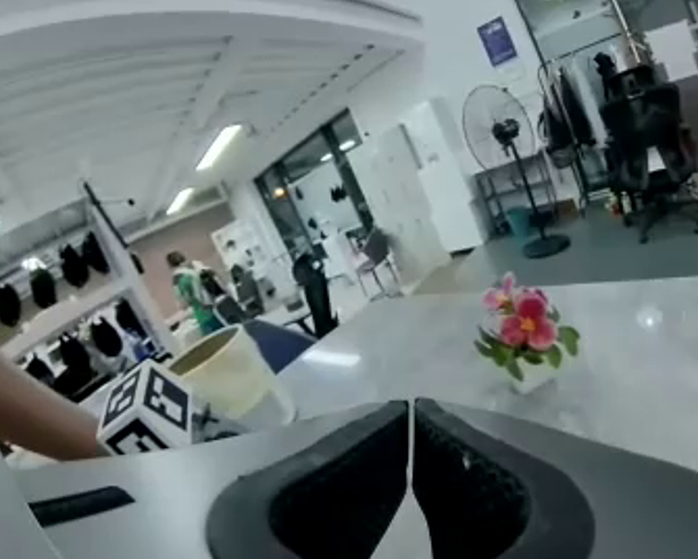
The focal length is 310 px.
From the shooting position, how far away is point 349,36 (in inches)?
92.14

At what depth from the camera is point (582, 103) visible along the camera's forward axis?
6.579ft

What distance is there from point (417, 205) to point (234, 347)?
3.311 m

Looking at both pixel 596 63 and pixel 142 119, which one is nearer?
pixel 596 63

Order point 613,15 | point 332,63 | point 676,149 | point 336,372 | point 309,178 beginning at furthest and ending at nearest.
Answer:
1. point 309,178
2. point 332,63
3. point 613,15
4. point 676,149
5. point 336,372

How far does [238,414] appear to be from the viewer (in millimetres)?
499

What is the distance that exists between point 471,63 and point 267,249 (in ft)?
13.585

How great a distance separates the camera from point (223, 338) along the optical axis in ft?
2.073

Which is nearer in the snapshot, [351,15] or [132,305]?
[132,305]

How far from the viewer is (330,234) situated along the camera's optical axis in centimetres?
516.6

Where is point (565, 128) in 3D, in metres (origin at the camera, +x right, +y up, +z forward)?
(2.049, 1.458, 2.366)

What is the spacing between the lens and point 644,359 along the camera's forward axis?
10.91 inches

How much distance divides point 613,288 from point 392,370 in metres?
0.421

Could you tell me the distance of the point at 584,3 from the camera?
180.7 centimetres

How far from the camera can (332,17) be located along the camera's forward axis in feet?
6.640

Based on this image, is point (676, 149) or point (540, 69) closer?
point (676, 149)

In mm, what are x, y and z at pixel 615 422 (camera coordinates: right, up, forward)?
(270, -160, 246)

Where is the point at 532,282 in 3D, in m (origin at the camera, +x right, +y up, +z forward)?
(1.274, -0.040, 1.968)

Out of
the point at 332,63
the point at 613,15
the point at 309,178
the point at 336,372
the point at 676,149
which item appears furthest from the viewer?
the point at 309,178

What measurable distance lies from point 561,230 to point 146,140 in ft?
14.706

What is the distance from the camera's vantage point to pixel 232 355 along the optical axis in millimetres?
507

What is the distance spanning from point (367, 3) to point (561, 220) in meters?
2.830

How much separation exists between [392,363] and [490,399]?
0.762ft
